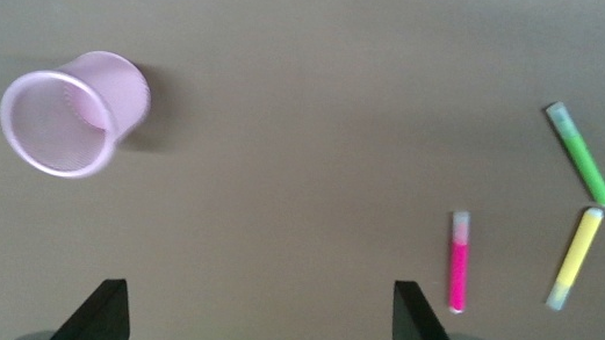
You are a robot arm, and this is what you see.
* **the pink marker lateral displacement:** 19.8 cm right
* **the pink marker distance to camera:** 49.2 cm
